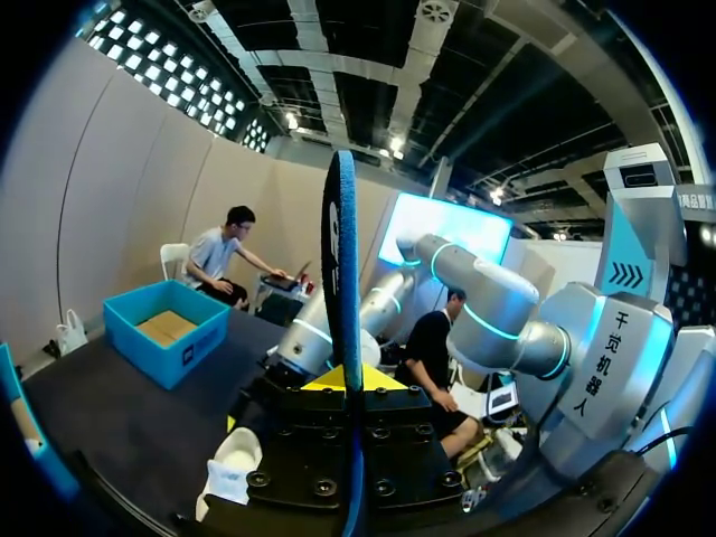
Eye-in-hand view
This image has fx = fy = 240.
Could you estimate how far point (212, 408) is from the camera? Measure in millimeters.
450 mm.
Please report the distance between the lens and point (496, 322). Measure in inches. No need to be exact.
13 in.
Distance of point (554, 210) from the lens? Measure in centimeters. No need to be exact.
439 cm.
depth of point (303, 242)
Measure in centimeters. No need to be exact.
250 cm.
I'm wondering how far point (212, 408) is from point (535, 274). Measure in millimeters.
3026 mm.
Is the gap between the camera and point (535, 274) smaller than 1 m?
No.
